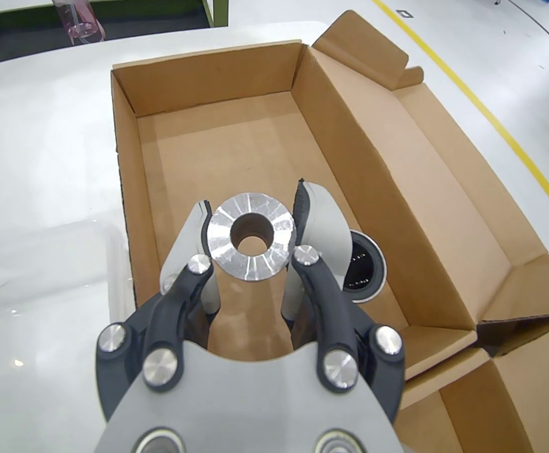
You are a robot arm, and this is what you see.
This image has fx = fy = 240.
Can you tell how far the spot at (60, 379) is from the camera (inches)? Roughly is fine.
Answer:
7 in from the camera.
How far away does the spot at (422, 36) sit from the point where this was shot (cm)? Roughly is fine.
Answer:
Estimated at 161 cm.
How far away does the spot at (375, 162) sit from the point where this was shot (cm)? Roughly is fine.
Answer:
That's 22 cm.
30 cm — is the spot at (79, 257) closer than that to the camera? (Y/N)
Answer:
Y
